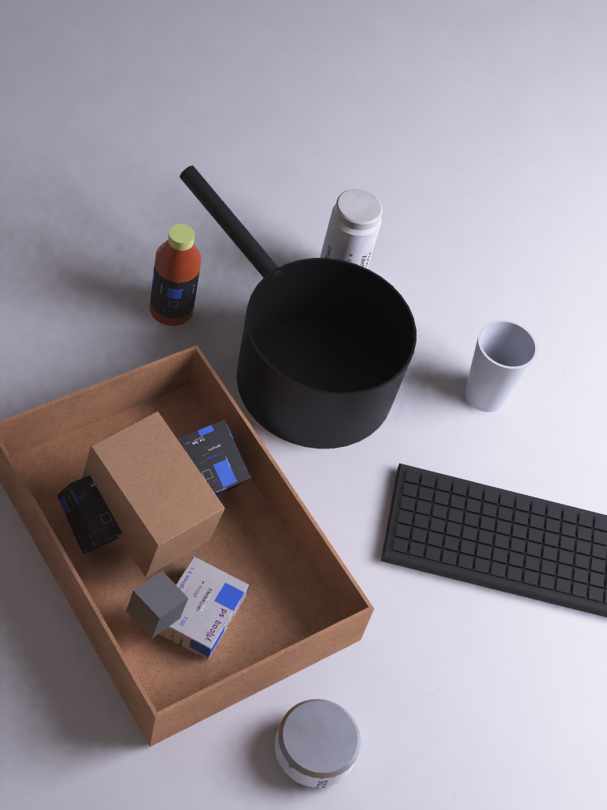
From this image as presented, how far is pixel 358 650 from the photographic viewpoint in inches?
62.95

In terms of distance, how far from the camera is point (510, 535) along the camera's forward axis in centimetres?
169.9

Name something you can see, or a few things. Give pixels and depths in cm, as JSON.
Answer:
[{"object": "box", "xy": [153, 493], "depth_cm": 151.2}, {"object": "bottle", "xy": [175, 277], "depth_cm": 173.7}]

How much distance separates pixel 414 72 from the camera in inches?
84.59

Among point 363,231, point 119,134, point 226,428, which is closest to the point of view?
point 226,428

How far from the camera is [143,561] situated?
1.547 metres

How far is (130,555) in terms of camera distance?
161.7cm

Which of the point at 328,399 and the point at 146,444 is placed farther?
the point at 328,399

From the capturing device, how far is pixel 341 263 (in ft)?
5.786

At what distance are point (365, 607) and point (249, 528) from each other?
0.597ft

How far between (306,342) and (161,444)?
0.345 meters

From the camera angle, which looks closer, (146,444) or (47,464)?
(146,444)

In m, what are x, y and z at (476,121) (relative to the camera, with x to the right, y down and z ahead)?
(0.248, -0.405, 2.110)

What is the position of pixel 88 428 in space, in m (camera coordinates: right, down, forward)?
(-0.248, 0.027, 1.703)

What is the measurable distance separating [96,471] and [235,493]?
0.665ft

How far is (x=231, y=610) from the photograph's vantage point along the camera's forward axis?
61.74 inches

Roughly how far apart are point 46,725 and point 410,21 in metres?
1.224

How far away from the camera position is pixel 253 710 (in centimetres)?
154.0
